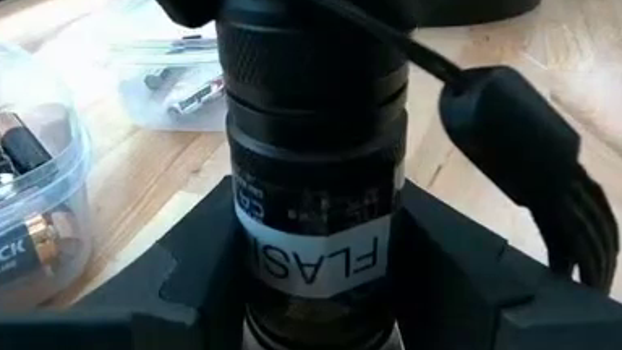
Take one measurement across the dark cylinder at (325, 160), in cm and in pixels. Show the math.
Real size ≈ 2.6 cm
Opposite edges: (233, 170), (404, 152)
Apparent size = √((404 - 233)² + (170 - 152)²) = 172 px
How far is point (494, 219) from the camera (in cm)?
18.1
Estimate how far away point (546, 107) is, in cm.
6.8
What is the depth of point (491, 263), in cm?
6.9
